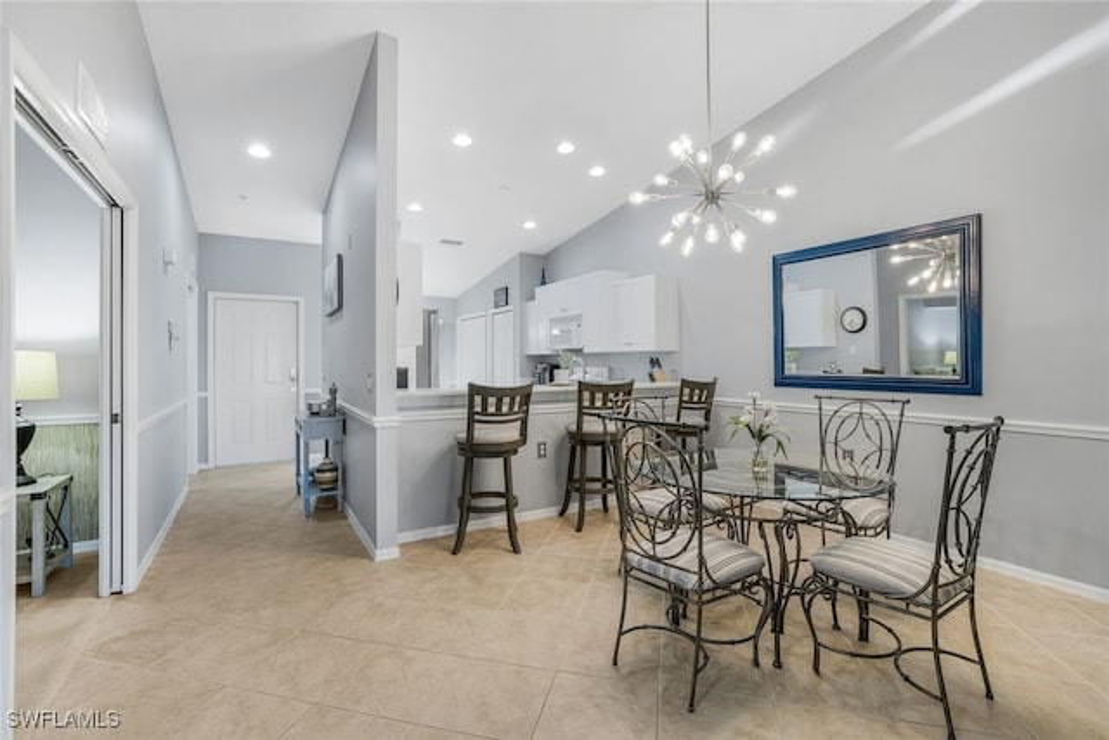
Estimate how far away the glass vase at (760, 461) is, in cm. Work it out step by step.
Edge pixels: (760, 445), (760, 481)
Real span ≈ 16.1 cm
Span in pixels = 481 - 445 = 36 px
Focal length ≈ 530 px
Distance from the camera = focal length · real span / span in pixels = 530 · 16.1 / 36 = 237.0 cm
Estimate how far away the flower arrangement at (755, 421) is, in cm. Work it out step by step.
Edge pixels: (729, 417), (786, 455)
Real span ≈ 30.3 cm
Span in pixels = √((786 - 729)² + (455 - 417)²) = 69 px
Distance from the camera = focal length · real span / span in pixels = 530 · 30.3 / 69 = 232.7 cm
